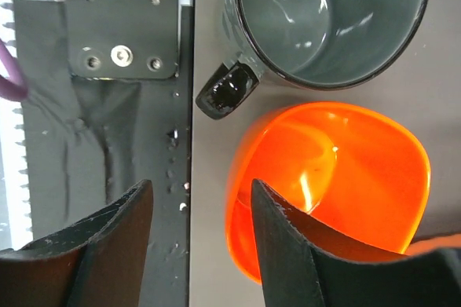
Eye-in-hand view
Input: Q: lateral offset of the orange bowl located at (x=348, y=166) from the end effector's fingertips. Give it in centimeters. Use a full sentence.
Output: Seen from the wrist camera, the orange bowl located at (x=348, y=166) is offset from the fingertips by 10.7 cm right.
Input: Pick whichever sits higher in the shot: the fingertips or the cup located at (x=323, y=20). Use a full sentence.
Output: The cup located at (x=323, y=20) is higher in the shot.
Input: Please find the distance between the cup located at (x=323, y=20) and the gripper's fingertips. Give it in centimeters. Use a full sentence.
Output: The gap from the gripper tips to the cup located at (x=323, y=20) is around 14.9 cm.
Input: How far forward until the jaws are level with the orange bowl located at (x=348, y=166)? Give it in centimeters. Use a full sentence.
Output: The remaining forward travel before the fingers are even with the orange bowl located at (x=348, y=166) is 5.4 cm.
